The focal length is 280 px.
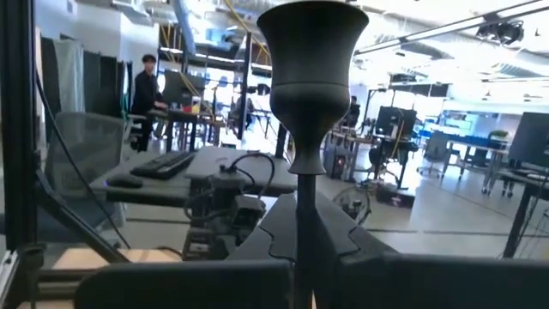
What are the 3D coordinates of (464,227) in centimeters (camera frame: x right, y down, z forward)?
(249.2, 92.6, 357.6)

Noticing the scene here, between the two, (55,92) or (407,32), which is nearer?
(407,32)

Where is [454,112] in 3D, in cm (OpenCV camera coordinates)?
(326.0, -79.4, 494.8)

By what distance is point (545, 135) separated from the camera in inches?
86.53

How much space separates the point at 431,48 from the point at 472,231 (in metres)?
3.047

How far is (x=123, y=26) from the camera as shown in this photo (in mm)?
4731

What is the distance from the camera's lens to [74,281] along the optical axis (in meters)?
0.582

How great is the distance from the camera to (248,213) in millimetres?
464

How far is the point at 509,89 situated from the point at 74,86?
7328mm

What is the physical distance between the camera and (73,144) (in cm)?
187.1

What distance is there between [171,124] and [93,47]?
8.172 ft

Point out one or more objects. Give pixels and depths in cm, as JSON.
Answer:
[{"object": "black candle stick holder", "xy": [310, 69], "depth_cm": 8.7}]

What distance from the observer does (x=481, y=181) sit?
4.876 metres

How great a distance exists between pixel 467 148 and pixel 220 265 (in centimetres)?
604.0

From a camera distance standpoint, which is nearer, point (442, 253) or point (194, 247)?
point (194, 247)

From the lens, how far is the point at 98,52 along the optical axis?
186.76 inches

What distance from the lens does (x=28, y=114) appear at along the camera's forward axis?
0.464 meters

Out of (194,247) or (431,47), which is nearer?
(194,247)
